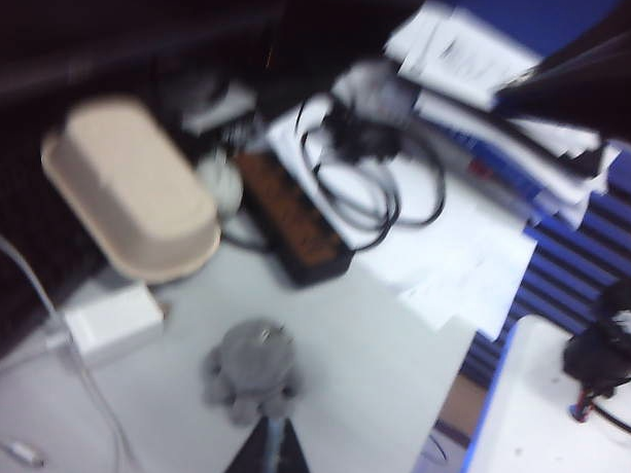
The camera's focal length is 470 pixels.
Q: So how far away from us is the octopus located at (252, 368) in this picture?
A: 37.6 centimeters
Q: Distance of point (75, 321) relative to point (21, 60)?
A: 21.5 centimeters
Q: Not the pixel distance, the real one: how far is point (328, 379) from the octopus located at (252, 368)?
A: 9.3 centimeters
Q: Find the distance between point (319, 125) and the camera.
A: 70.7 centimeters
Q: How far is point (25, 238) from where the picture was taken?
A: 40.8 centimeters
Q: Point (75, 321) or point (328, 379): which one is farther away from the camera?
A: point (328, 379)
